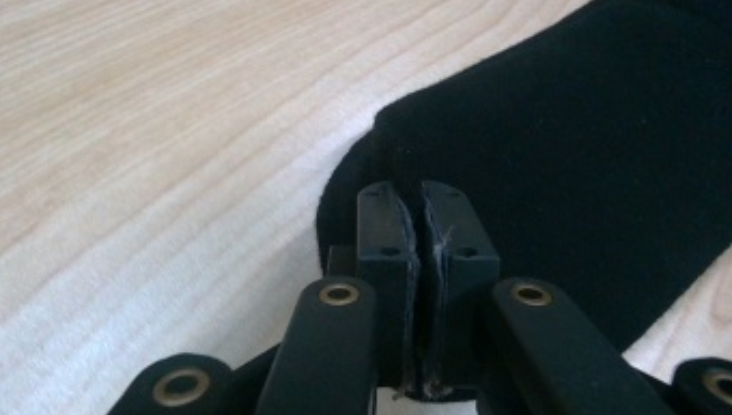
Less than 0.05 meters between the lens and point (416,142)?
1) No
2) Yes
1) No
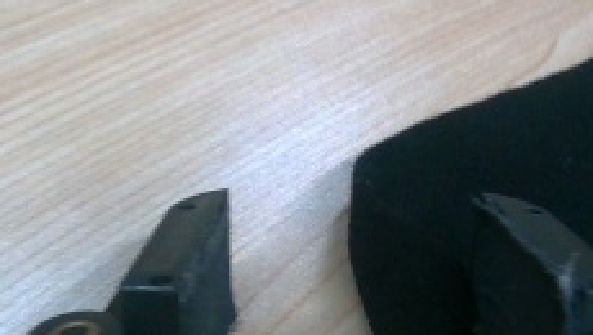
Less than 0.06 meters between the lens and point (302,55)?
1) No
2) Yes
1) No
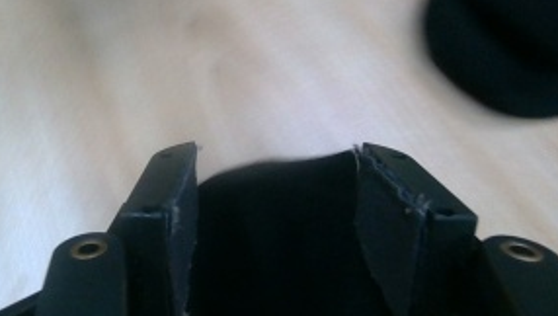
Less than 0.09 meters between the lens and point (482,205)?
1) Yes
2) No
2) No
